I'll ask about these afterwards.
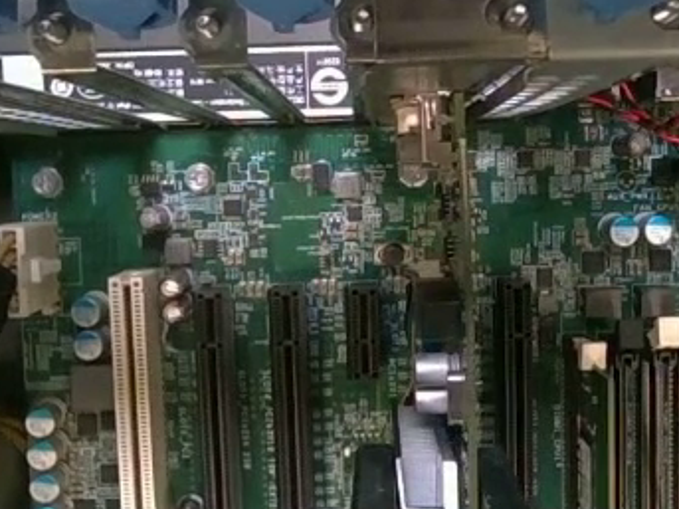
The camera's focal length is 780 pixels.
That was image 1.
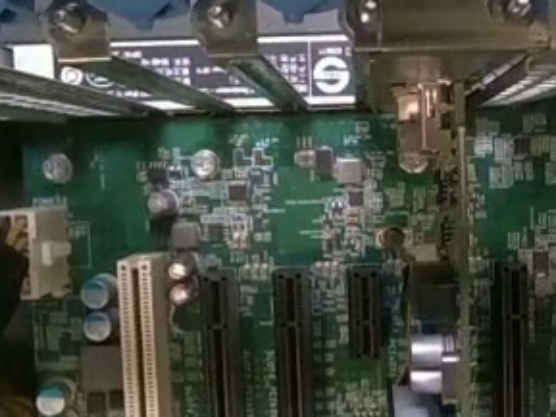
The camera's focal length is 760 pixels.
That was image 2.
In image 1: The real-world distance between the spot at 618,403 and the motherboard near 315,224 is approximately 0.10 meters.
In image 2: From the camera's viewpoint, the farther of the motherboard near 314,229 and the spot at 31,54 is the motherboard near 314,229.
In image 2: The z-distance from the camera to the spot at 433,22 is 0.10 meters.
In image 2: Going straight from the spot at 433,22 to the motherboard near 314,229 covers 0.12 meters.
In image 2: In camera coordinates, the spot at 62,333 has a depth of 0.22 meters.
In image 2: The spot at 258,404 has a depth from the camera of 0.22 meters.
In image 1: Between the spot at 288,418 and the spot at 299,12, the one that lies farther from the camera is the spot at 288,418.
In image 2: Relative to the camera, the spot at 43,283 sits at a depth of 0.21 meters.
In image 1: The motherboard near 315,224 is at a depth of 0.21 meters.
